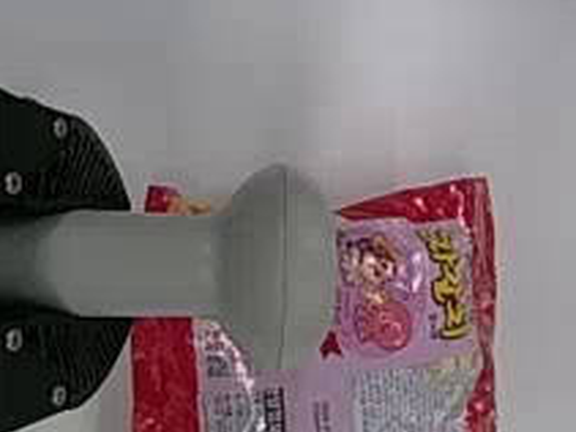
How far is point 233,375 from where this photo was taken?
284 mm

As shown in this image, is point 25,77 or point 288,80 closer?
point 25,77

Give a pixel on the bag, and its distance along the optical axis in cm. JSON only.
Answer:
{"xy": [399, 310], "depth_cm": 31.3}

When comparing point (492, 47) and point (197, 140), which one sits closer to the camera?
point (197, 140)

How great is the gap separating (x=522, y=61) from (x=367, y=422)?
0.343 meters

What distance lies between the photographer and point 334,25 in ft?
1.344

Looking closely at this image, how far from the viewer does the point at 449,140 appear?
1.468 feet

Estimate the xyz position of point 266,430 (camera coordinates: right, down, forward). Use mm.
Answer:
(-11, 106, 286)

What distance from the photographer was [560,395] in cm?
47.9

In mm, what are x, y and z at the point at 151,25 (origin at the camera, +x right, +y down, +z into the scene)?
(-78, -108, 351)

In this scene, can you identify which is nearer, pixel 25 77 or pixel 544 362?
pixel 25 77

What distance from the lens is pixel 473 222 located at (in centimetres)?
36.9

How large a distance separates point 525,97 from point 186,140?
0.969 ft

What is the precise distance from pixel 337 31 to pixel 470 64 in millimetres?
122

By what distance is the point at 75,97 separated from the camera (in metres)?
0.327

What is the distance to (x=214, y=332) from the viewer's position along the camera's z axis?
0.285 metres

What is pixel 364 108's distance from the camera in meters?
0.415

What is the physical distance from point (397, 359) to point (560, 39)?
0.361m
